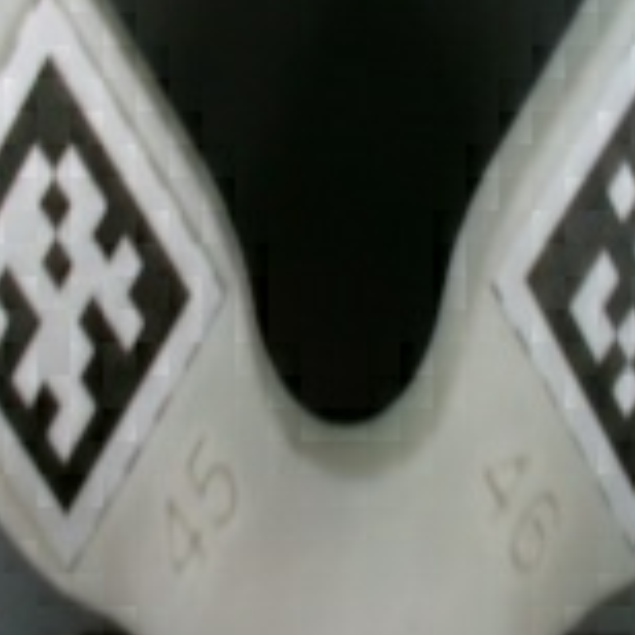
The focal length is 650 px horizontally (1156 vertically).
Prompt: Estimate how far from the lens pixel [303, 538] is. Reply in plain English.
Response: 0.074 metres or so.

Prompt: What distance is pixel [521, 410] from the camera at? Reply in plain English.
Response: Pixel [521, 410] sits about 0.067 metres away.

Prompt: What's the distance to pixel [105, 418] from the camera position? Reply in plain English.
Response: Somewhere near 0.071 metres.

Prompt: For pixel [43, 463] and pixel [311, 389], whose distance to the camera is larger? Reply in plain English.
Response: Pixel [311, 389] is deeper.

